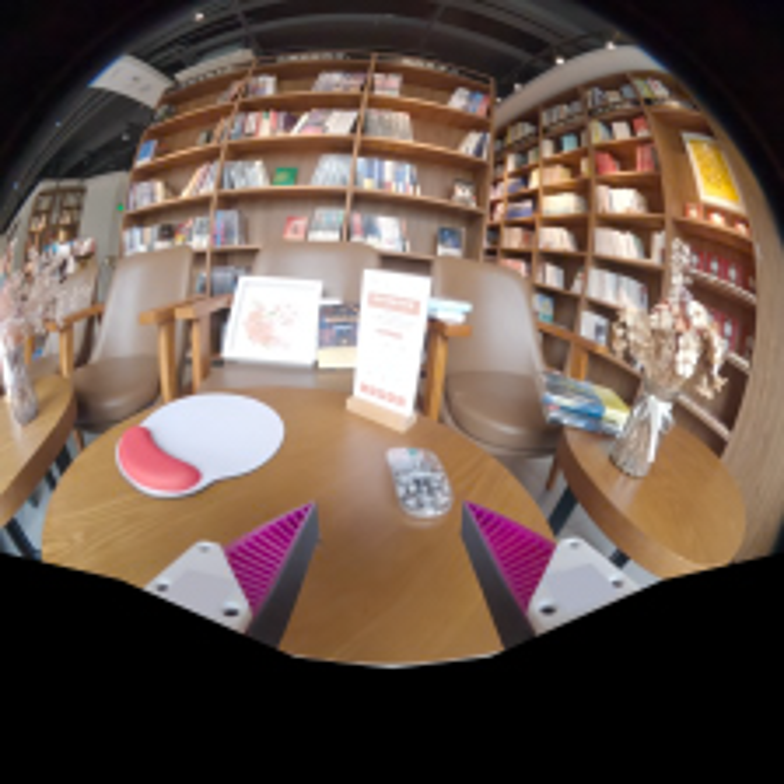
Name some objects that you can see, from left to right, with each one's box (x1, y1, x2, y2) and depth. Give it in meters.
brown leather chair: [178, 242, 382, 396]; 1.000 m
white framed picture: [224, 276, 322, 364]; 0.919 m
book: [270, 168, 298, 186]; 1.587 m
book: [284, 217, 308, 242]; 1.813 m
book: [315, 304, 360, 368]; 0.944 m
wooden sign holder: [346, 396, 416, 434]; 0.474 m
white sign: [354, 270, 430, 416]; 0.408 m
brown leather chair: [434, 259, 560, 462]; 1.049 m
book: [438, 228, 466, 259]; 1.889 m
book: [542, 371, 630, 427]; 0.548 m
glass vase: [609, 378, 679, 476]; 0.344 m

